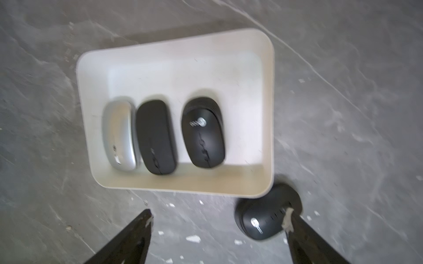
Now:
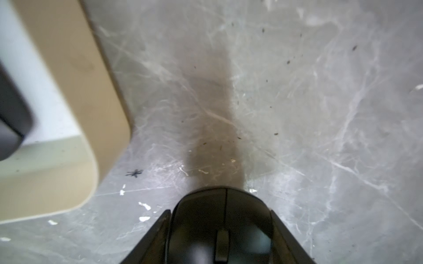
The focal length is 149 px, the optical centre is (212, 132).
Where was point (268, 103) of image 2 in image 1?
[333, 169]
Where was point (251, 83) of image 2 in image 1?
[326, 159]
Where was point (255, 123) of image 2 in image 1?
[325, 177]
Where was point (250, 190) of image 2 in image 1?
[316, 212]
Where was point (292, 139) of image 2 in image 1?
[344, 190]
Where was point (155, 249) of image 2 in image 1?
on the gripper
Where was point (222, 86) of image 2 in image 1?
[312, 157]
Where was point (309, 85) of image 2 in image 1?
[355, 165]
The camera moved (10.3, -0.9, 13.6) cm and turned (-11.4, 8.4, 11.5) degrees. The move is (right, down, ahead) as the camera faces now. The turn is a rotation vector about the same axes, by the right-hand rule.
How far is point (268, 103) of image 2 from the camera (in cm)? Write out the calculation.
In image 1: (333, 169)
Lens distortion: small
Without the rotation = (333, 169) rotated by (11.4, -8.4, -11.5) degrees = (301, 117)
Parallax in x = 301 − 268 = 33 px
Pixels from centre = 301 − 212 = 89 px
Depth = (focal length × move right − pixels from centre × move ahead) / parallax = (149 × 10.3 − 89 × 13.6) / 33 = (1534.7 − 1210.4) / 33 = 324.3 / 33 = 9.8 cm
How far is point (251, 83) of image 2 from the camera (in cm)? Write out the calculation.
In image 1: (326, 159)
Lens distortion: small
Without the rotation = (326, 159) rotated by (11.4, -8.4, -11.5) degrees = (295, 109)
Parallax in x = 295 − 251 = 44 px
Pixels from centre = 295 − 212 = 83 px
Depth = (focal length × move right − pixels from centre × move ahead) / parallax = (149 × 10.3 − 83 × 13.6) / 44 = (1534.7 − 1128.8) / 44 = 405.9 / 44 = 9.2 cm
